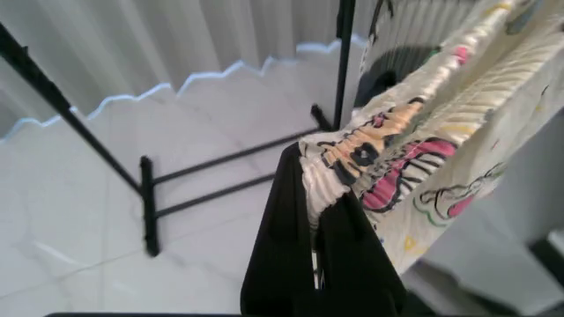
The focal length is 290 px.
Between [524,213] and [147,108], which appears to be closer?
[524,213]

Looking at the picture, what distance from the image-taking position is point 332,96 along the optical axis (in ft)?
4.208

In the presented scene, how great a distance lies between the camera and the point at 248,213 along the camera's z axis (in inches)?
37.73

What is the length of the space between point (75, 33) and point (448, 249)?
1530 mm

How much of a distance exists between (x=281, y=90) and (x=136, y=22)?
653mm

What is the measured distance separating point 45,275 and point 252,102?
0.957 m

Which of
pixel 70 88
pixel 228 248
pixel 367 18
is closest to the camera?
pixel 228 248

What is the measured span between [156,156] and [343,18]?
84.9 cm

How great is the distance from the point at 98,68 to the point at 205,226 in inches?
34.66

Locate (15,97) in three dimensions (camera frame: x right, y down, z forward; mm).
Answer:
(-1112, -263, 1191)

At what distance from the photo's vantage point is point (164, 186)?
1.045 m

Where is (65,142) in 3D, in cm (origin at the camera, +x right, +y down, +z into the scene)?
(-91.9, -7.6, 121.6)

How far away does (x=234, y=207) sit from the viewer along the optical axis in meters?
0.976

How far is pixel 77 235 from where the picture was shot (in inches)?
37.24

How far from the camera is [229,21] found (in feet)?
4.148

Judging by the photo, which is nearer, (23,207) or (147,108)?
(23,207)

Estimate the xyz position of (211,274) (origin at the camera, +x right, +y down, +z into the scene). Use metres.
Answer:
(-0.202, 0.339, 0.844)

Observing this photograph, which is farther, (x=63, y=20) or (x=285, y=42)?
(x=285, y=42)

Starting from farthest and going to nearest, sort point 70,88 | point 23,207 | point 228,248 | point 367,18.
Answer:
point 367,18 > point 70,88 > point 23,207 > point 228,248

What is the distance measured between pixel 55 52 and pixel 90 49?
0.118 m

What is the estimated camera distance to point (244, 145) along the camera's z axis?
1.142 meters

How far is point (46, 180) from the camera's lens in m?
1.097

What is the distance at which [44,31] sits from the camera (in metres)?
1.057
